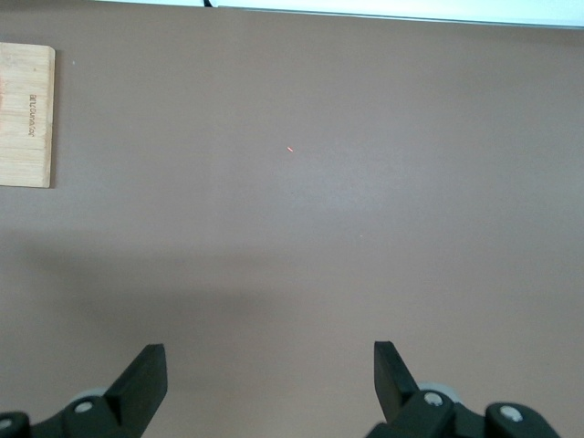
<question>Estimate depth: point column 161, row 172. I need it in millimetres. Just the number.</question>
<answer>614</answer>
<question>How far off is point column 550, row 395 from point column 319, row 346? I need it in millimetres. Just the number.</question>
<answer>431</answer>
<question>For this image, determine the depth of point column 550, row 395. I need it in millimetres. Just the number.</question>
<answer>636</answer>
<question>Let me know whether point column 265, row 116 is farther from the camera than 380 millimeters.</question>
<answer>yes</answer>
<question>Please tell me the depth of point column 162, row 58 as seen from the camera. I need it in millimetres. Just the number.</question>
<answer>608</answer>
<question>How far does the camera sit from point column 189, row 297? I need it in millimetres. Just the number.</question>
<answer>621</answer>
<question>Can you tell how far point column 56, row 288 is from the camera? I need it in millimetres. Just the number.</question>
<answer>617</answer>
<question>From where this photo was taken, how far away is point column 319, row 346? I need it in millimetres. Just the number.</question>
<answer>627</answer>
